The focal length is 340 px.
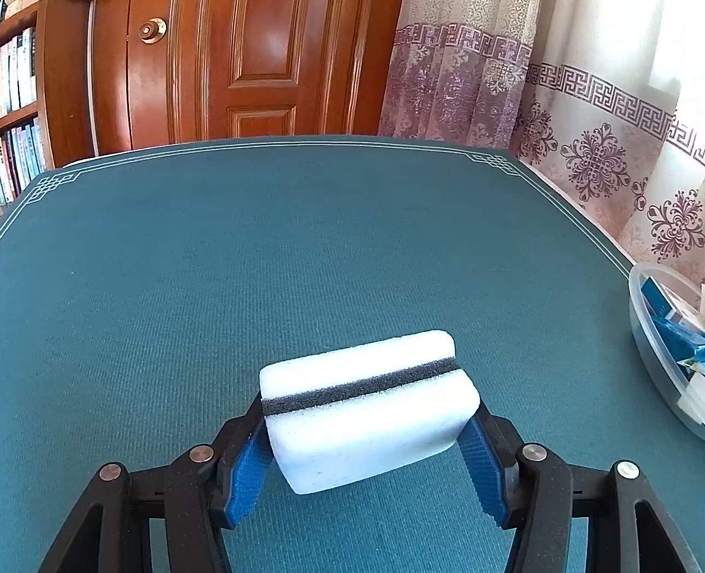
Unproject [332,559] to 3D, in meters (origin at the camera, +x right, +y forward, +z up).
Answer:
(-0.010, 0.103, -0.109)

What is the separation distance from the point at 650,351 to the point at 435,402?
8.82 inches

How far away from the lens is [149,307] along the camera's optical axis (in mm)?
186

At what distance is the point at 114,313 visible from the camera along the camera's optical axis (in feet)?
0.583

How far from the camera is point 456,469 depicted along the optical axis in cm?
13.7

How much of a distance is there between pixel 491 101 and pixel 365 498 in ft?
1.936

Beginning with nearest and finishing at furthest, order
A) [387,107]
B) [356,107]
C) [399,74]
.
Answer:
[399,74] < [387,107] < [356,107]

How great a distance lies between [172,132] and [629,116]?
1031mm

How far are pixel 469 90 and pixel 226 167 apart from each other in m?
0.422

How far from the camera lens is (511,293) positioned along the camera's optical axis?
0.238m

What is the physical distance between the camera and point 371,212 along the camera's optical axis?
0.971 ft

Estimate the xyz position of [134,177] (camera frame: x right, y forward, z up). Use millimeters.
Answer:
(-247, 308, 124)

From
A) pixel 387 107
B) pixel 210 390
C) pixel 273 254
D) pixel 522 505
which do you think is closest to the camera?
pixel 522 505

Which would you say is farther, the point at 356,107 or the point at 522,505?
the point at 356,107

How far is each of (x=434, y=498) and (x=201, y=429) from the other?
0.113 meters

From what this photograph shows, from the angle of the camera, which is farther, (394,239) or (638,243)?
(638,243)

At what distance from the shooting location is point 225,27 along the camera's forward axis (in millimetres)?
623

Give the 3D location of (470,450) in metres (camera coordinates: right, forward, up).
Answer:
(0.034, 0.086, -0.048)

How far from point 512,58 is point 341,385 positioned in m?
0.589

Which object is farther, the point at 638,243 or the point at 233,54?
the point at 233,54

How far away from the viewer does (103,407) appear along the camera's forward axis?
13.3 cm

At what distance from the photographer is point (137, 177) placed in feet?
1.015

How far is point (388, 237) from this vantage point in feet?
0.883
